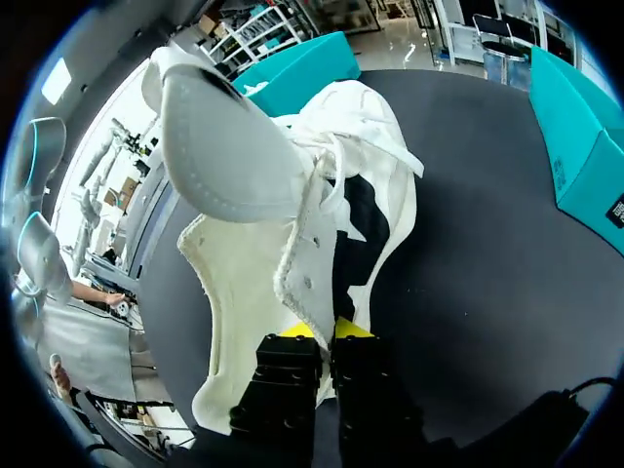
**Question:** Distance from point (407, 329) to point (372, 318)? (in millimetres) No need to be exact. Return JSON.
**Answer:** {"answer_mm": 38}

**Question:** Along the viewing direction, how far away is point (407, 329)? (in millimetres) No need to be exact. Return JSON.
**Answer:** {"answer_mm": 178}

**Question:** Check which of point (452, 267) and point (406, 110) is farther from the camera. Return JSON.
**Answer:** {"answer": "point (406, 110)"}

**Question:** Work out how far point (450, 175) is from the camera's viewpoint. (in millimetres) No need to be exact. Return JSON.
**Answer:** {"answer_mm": 215}

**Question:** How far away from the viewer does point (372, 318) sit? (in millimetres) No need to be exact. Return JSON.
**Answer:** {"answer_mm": 197}

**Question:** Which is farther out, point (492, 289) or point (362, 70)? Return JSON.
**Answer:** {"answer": "point (362, 70)"}

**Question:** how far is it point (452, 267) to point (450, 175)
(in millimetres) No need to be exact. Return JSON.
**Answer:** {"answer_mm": 117}

